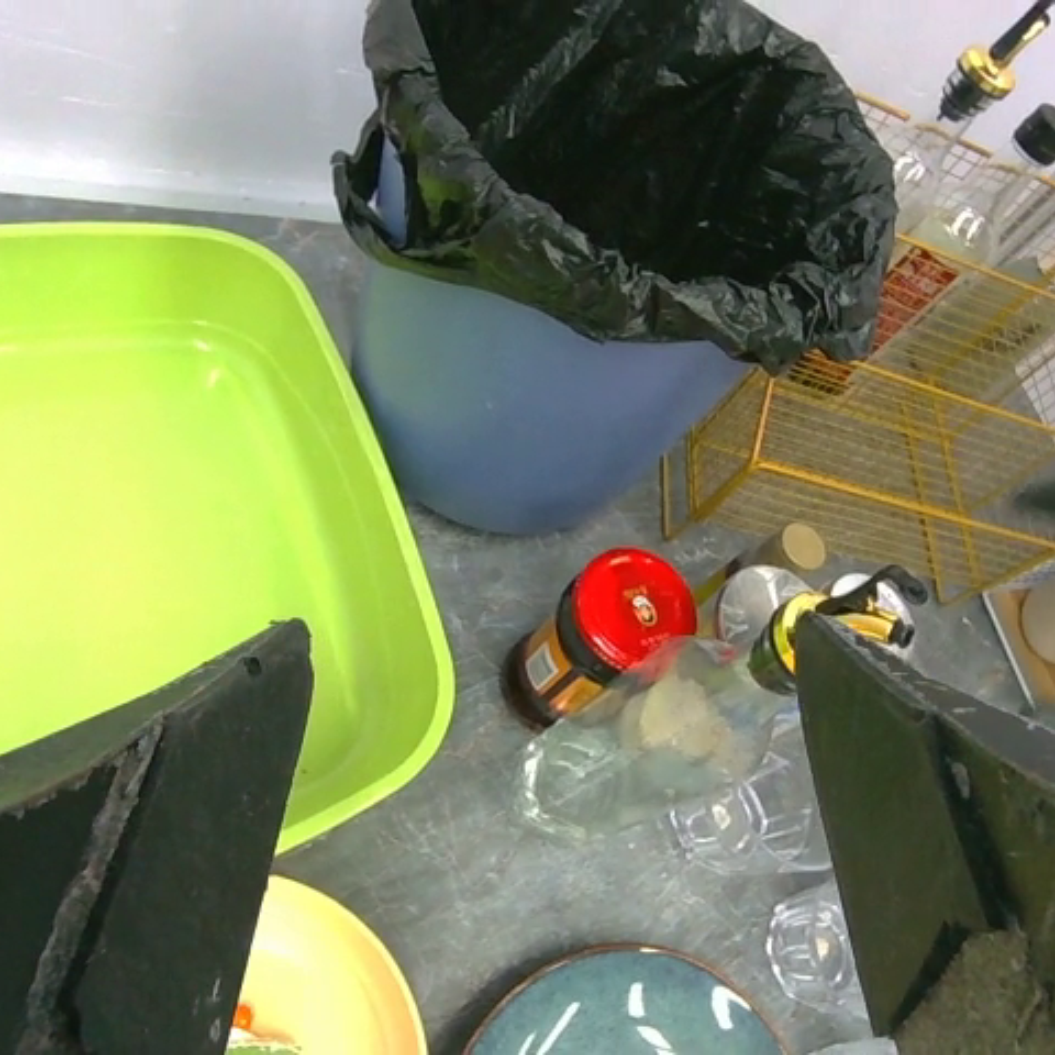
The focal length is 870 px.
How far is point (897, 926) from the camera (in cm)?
10.3
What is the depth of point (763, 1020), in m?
0.469
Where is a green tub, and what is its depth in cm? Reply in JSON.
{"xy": [117, 467], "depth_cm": 50.1}
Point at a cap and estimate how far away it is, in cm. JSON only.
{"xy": [1045, 132], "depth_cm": 51.3}
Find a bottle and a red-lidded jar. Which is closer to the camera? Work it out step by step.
Bottle: pixel (678, 726), depth ≈ 34.9 cm
Red-lidded jar: pixel (625, 605), depth ≈ 42.6 cm
Comparison: 34.9 < 42.6
Answer: bottle
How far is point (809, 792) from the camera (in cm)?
56.8
